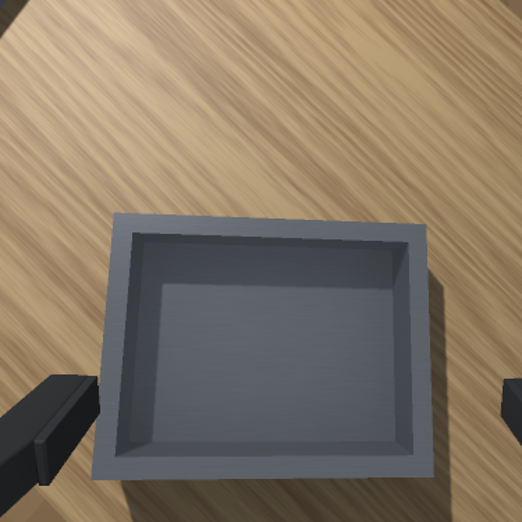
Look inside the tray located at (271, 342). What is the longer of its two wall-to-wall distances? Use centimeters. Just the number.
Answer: 10
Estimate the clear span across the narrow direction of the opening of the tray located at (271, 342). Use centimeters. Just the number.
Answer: 7
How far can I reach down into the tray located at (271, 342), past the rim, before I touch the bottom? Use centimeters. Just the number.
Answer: 2
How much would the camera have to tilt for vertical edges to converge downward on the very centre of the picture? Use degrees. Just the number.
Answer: 7
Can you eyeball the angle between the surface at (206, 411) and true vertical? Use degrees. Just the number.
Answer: 90
